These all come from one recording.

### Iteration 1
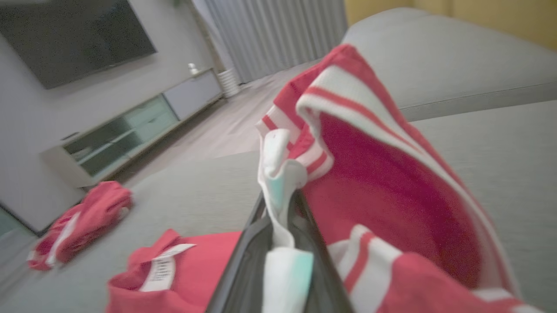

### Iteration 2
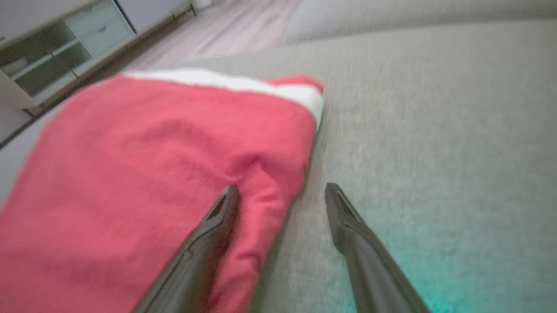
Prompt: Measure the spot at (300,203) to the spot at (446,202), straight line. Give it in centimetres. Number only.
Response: 6.4

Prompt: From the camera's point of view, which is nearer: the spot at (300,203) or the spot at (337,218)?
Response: spot at (337,218)

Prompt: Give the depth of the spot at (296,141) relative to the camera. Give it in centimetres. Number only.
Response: 11.2

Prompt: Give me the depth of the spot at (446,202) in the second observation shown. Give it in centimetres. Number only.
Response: 9.2

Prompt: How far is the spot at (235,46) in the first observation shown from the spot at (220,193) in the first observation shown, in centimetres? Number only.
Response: 397.2

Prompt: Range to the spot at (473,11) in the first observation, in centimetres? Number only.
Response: 80.7

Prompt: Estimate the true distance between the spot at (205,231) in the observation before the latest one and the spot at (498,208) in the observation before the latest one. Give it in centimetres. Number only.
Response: 27.9

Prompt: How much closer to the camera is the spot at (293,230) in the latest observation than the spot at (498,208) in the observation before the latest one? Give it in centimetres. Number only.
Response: 5.2

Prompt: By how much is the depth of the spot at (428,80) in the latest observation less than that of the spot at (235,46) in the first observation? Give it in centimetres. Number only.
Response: 343.3

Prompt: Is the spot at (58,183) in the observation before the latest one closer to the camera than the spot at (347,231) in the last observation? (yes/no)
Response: No

